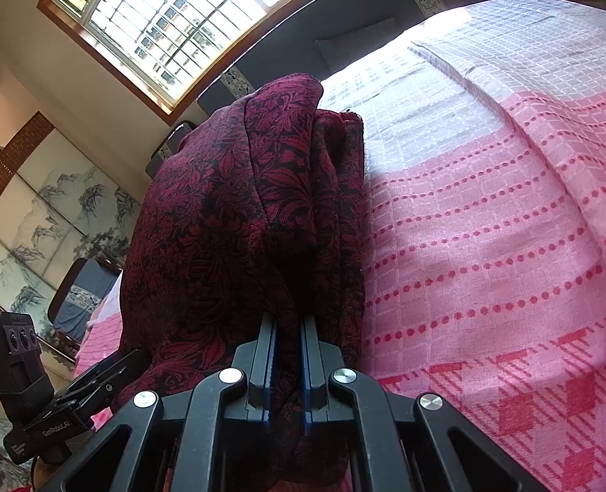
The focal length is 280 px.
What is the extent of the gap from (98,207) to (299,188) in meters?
2.256

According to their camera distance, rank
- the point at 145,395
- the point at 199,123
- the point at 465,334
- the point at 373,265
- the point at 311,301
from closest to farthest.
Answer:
the point at 145,395 → the point at 465,334 → the point at 311,301 → the point at 373,265 → the point at 199,123

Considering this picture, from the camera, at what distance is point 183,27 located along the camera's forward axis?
1286 mm

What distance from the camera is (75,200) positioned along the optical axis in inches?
62.25

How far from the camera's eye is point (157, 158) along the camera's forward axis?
1655 millimetres

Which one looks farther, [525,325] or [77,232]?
[77,232]

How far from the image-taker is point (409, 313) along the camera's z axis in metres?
0.111

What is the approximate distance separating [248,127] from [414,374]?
15.8 centimetres

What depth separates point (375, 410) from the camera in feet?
0.183

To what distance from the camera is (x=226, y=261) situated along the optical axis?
125 millimetres

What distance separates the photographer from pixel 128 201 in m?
1.918

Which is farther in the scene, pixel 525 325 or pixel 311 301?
pixel 311 301

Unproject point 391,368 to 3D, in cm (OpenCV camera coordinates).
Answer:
(3.6, 4.9, 10.1)

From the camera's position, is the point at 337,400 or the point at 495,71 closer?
the point at 337,400

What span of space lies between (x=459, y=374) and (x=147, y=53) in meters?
2.245

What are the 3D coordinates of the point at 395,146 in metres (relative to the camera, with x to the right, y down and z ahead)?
(0.070, -0.074, 0.193)

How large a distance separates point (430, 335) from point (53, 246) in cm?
231.0

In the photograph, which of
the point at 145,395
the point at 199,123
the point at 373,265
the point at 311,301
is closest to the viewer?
the point at 145,395

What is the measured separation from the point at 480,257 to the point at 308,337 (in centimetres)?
7.7

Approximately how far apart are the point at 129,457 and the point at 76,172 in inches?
94.02

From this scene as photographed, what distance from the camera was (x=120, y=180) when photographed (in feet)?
6.183

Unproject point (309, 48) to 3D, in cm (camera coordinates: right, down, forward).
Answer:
(3.9, -88.0, 102.2)

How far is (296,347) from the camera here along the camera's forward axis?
11.2cm
